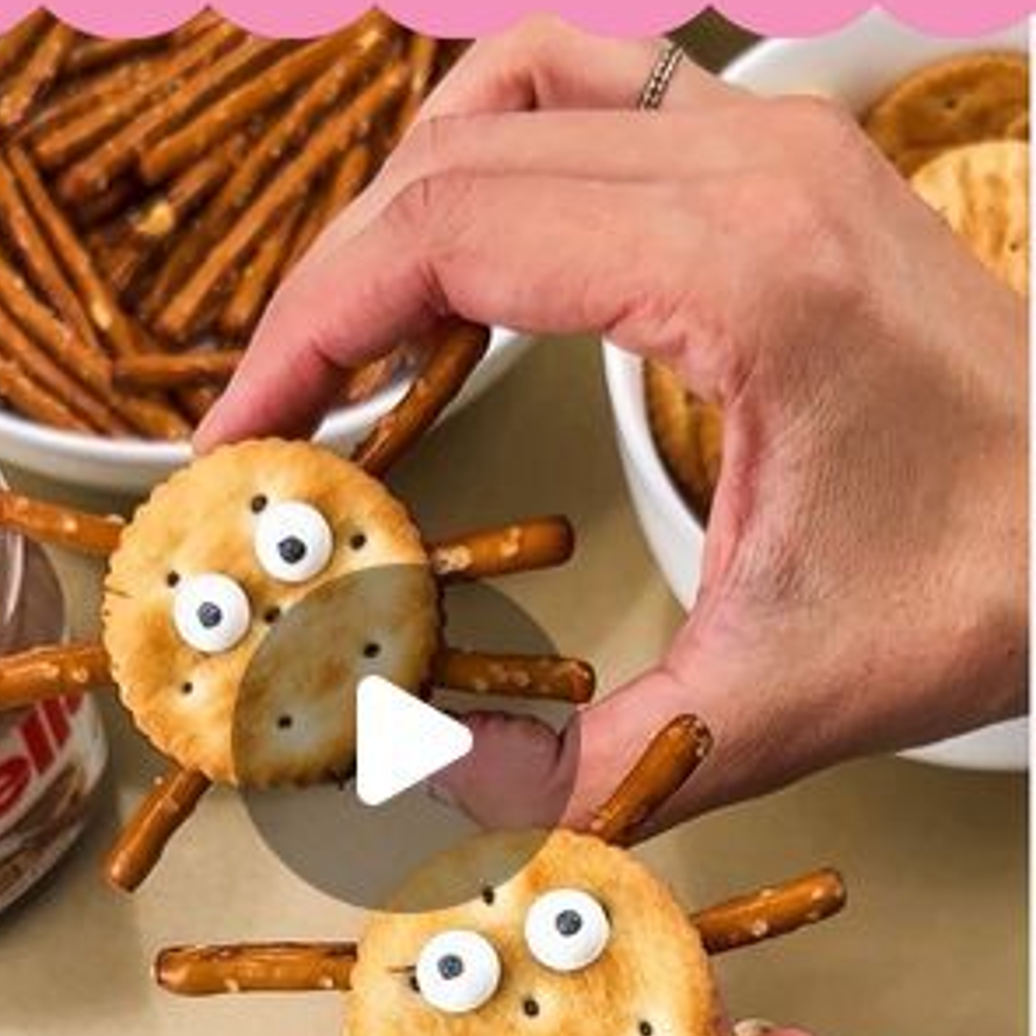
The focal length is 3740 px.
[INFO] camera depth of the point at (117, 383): 59 cm
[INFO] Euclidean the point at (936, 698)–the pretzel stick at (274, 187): 15 cm
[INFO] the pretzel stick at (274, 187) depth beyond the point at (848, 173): 8 cm
